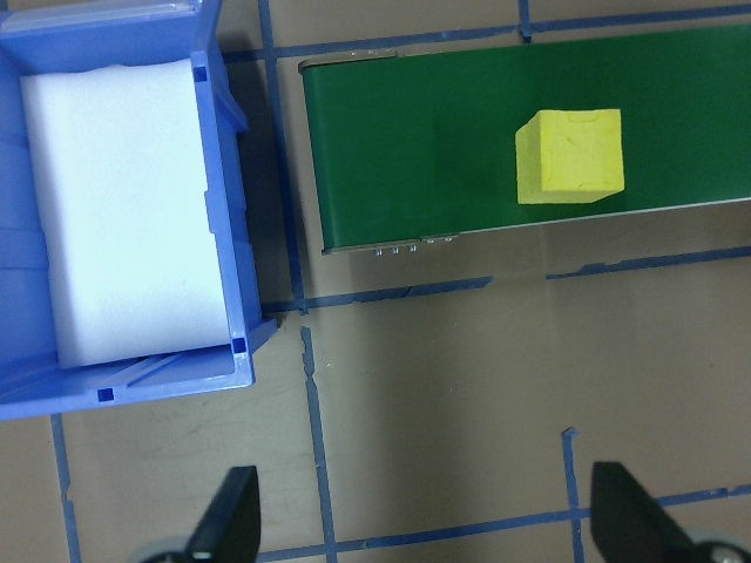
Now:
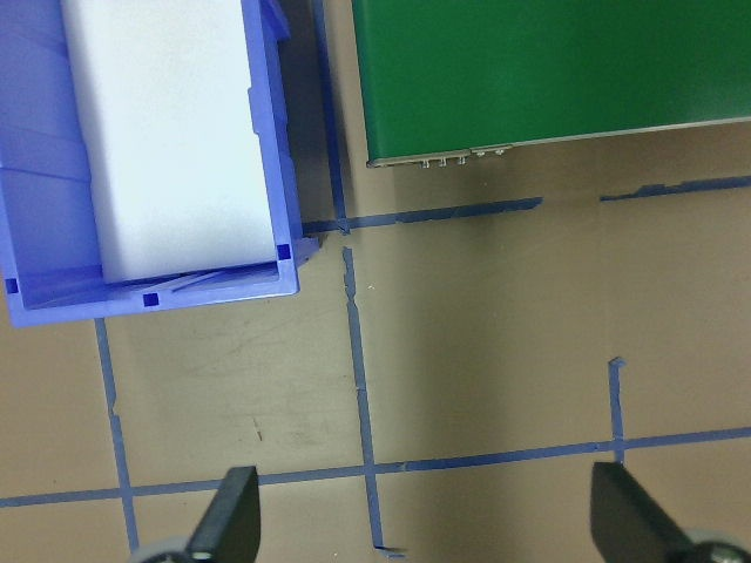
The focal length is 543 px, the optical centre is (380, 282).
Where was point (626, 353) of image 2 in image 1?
[577, 424]
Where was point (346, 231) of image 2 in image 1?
[304, 311]
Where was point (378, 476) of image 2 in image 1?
[339, 555]
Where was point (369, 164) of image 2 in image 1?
[324, 252]
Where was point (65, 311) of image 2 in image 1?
[18, 408]
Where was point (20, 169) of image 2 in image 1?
out of view
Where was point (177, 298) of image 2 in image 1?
[132, 393]
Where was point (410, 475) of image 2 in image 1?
[371, 552]
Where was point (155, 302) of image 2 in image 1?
[110, 397]
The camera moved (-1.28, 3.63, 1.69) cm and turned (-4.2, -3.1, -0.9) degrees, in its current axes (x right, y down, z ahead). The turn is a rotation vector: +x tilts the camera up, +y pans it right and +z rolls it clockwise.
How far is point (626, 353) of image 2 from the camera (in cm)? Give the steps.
Same point in image 1: (577, 424)
Lens distortion: small
Without the rotation = (577, 424) rotated by (4.2, 3.1, 0.9) degrees = (605, 388)
Parallax in y = 388 - 353 = 35 px
Pixels from centre = 388 - 282 = 106 px
Depth = (focal length * move down - pixels from centre * move ahead) / parallax = (543 * 3.63 - 106 * 1.69) / 35 = (1971.09 - 179.14) / 35 = 1791.95 / 35 = 51.2 cm
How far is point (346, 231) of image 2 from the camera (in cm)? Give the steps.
Same point in image 1: (304, 311)
Lens distortion: small
Without the rotation = (304, 311) rotated by (4.2, 3.1, 0.9) degrees = (334, 270)
Parallax in y = 270 - 231 = 39 px
Pixels from centre = 270 - 282 = -12 px
Depth = (focal length * move down - pixels from centre * move ahead) / parallax = (543 * 3.63 - (-12) * 1.69) / 39 = (1971.09 - (-20.28)) / 39 = 1991.37 / 39 = 51.1 cm
